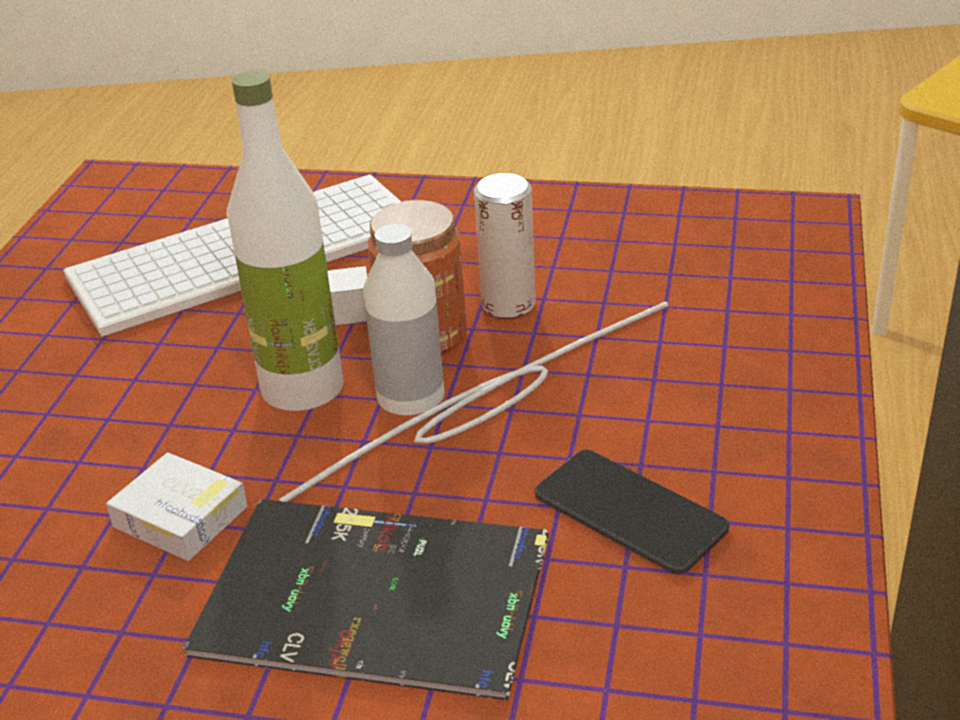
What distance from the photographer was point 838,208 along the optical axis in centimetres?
141.0

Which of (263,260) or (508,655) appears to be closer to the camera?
(508,655)

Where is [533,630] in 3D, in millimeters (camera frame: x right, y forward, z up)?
(39, 946, -195)

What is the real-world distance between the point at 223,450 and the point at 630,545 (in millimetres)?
367

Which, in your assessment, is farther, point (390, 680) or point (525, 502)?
point (525, 502)

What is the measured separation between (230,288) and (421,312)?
0.307m

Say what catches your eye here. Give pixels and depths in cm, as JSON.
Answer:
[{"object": "phone", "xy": [633, 511], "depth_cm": 103.0}]

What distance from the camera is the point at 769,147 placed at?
3051mm

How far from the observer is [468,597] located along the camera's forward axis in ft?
3.161

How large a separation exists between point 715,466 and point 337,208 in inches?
22.05

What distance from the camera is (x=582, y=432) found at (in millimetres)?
1126

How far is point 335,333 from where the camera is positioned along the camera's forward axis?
45.95 inches

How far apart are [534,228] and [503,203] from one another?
0.221m

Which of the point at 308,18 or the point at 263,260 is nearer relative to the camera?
the point at 263,260

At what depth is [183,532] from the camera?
1.012m

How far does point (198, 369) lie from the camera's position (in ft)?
4.046

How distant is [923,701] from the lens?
1496mm

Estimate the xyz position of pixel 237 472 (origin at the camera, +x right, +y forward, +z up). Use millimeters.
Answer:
(-205, 1108, -95)
